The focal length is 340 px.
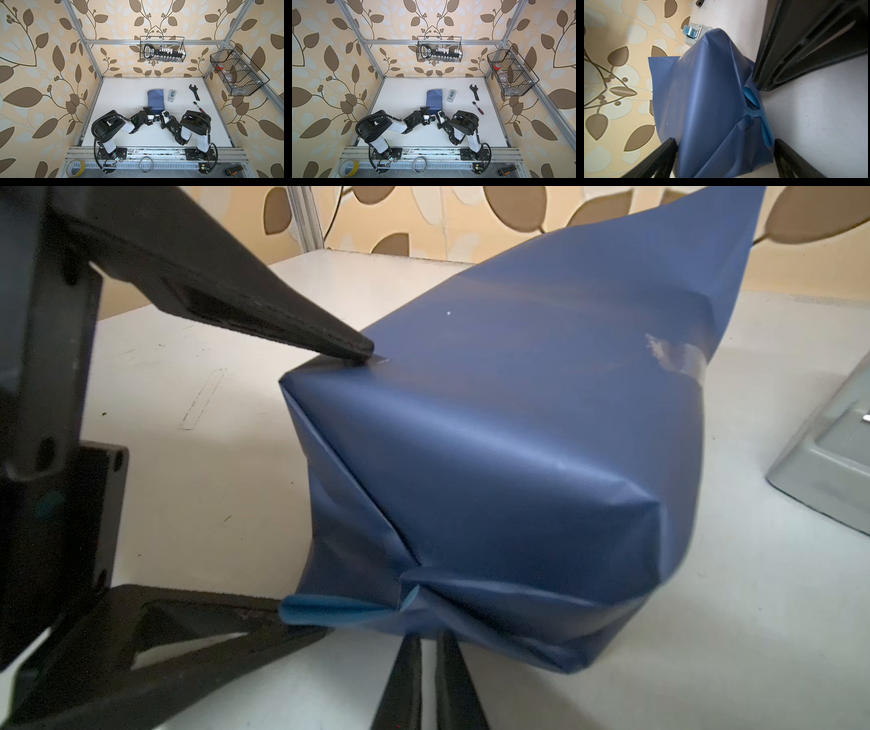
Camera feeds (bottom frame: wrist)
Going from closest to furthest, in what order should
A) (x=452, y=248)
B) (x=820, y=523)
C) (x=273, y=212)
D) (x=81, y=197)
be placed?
1. (x=81, y=197)
2. (x=820, y=523)
3. (x=452, y=248)
4. (x=273, y=212)

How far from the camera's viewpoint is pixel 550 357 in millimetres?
114

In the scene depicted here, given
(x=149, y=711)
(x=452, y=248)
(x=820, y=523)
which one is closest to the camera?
(x=149, y=711)

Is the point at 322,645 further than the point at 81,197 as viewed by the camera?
Yes

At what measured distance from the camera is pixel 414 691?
0.231 ft

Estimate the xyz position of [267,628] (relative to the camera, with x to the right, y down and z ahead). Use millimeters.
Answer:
(-58, 55, 115)

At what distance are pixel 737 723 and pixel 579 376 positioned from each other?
11.4 centimetres

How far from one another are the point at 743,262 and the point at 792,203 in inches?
12.79

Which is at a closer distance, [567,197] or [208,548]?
[208,548]

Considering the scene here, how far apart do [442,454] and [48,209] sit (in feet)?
0.31

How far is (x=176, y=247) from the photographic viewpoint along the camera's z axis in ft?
0.25

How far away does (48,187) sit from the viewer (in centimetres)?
6.3

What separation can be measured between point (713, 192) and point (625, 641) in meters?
0.20

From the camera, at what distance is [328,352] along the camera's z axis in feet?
0.39

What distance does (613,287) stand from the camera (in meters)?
0.16

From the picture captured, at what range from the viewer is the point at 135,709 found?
8.3 cm

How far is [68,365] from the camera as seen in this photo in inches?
3.02

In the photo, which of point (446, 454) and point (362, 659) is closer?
point (446, 454)

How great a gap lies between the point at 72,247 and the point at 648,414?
0.459 feet

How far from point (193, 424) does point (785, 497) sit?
0.36 m

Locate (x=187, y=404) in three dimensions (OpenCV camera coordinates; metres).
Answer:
(-0.201, -0.040, 0.267)

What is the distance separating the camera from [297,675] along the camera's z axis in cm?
12.3

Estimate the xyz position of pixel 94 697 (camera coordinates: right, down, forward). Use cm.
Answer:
(-8.2, 5.4, 7.9)
